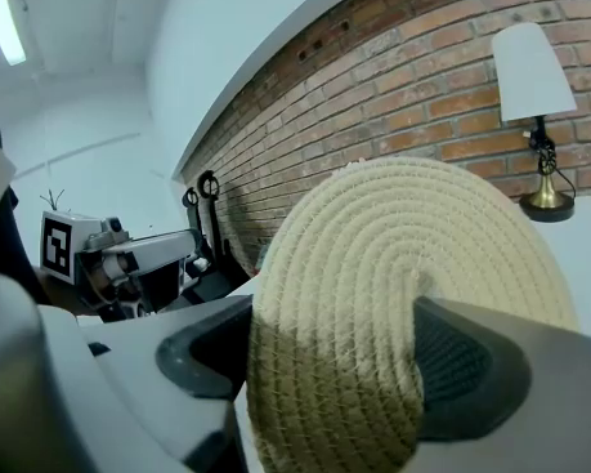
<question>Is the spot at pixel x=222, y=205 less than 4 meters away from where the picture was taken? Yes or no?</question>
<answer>Yes.</answer>
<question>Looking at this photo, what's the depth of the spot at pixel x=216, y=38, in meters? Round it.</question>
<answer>0.60 meters.</answer>
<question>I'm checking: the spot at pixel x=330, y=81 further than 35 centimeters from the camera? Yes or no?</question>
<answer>Yes.</answer>
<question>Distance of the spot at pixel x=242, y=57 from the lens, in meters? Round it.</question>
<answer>0.55 meters.</answer>
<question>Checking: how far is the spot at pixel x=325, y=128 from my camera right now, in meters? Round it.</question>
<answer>0.61 meters.</answer>
